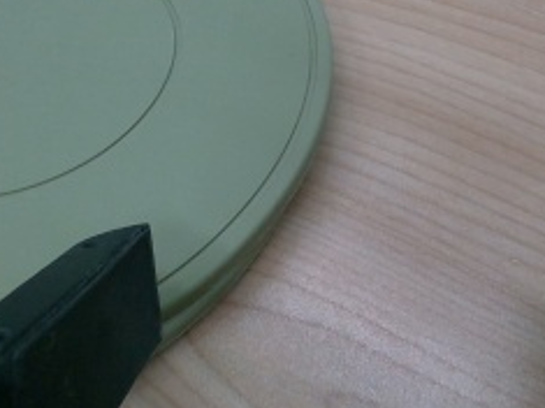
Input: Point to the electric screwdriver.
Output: I can't tell, because I don't see any electric screwdriver.
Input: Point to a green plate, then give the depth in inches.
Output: (x=31, y=82), 4.8 inches
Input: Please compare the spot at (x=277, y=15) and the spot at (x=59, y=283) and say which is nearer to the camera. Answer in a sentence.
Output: The spot at (x=59, y=283) is closest.
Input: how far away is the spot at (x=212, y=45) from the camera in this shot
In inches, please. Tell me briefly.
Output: Somewhere near 5.0 inches.
